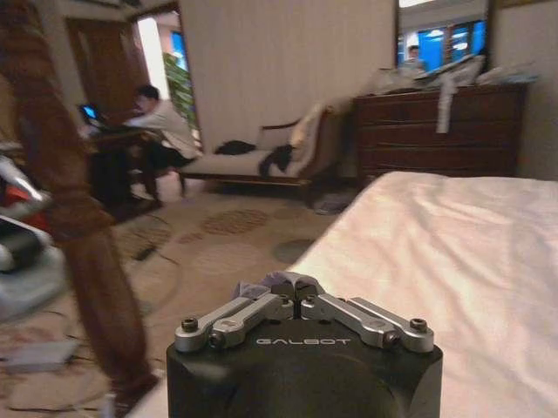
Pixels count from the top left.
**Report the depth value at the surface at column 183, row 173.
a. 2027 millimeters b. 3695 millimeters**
b.

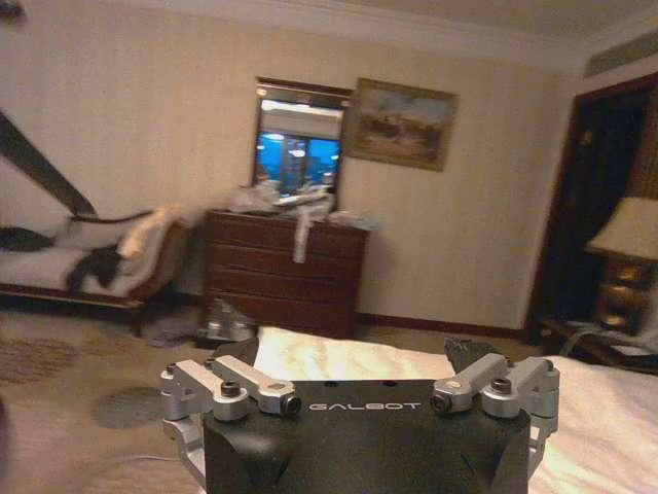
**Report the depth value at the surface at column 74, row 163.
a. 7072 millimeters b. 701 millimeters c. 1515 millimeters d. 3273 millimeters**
d.

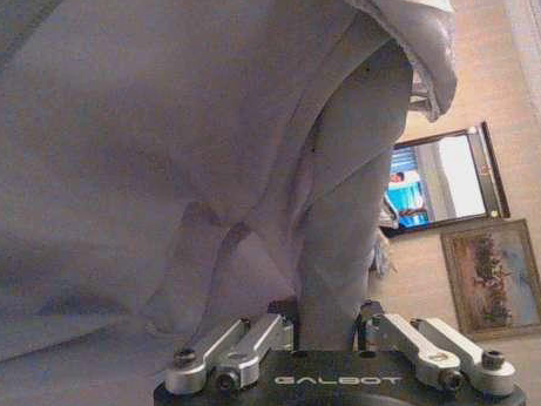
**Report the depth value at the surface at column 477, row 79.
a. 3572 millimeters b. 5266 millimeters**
a.

